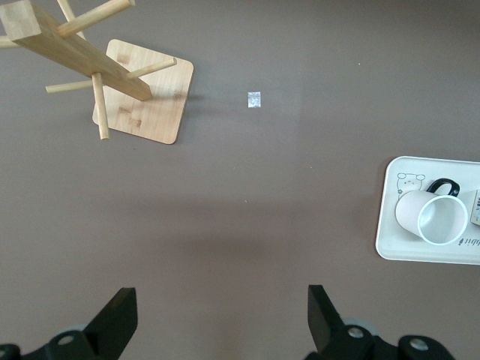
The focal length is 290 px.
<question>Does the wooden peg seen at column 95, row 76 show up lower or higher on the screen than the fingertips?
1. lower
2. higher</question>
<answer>2</answer>
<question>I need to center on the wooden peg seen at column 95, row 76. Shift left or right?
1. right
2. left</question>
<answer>2</answer>
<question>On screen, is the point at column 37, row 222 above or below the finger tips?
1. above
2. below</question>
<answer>1</answer>
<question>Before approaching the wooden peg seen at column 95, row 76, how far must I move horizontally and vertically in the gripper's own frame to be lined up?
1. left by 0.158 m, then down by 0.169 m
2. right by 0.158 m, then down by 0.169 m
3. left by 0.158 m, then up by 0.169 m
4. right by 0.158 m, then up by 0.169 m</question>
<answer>3</answer>
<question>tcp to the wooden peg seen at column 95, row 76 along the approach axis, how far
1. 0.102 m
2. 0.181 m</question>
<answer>2</answer>
